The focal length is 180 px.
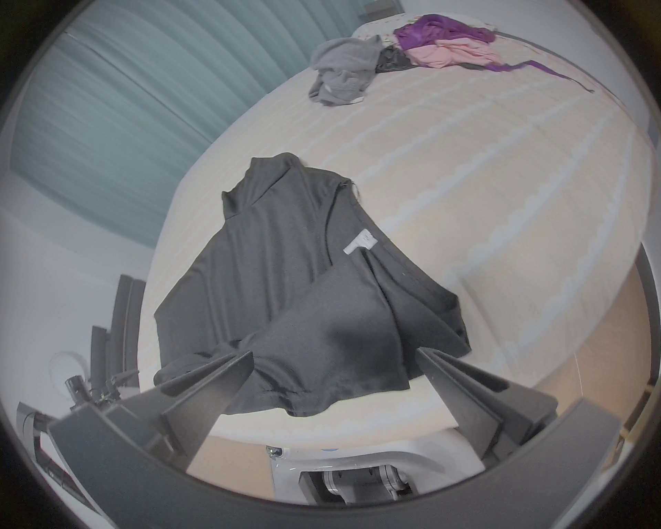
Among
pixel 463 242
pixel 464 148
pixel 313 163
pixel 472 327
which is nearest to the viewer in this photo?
pixel 472 327

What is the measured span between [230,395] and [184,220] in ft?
2.345

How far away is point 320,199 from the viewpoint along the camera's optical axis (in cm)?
21.6

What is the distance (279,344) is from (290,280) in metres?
0.072

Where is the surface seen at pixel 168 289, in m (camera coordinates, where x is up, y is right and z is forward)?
(-0.073, -0.483, 0.415)

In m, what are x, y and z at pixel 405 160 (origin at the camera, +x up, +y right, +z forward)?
(0.127, 0.092, 0.189)

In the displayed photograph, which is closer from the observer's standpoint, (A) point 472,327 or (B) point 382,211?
(A) point 472,327

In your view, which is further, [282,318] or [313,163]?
[313,163]

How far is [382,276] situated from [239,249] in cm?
22.7

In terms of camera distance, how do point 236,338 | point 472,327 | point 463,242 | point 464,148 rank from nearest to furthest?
point 472,327 < point 463,242 < point 464,148 < point 236,338

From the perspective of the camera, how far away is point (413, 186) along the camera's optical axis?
174 mm

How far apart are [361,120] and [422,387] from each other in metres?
0.374

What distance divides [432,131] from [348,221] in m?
0.178

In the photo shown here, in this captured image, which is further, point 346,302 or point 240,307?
point 240,307

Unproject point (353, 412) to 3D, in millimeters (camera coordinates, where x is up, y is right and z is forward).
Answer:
(-130, 21, 129)

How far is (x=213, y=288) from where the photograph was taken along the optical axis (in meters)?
0.273

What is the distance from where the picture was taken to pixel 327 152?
259mm

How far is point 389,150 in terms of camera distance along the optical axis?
8.07 inches

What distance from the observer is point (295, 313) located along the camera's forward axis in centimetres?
17.1

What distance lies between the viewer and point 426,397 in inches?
4.34

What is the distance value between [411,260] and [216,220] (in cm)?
41.5

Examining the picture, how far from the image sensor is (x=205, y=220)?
16.08 inches

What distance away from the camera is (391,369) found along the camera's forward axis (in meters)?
0.123
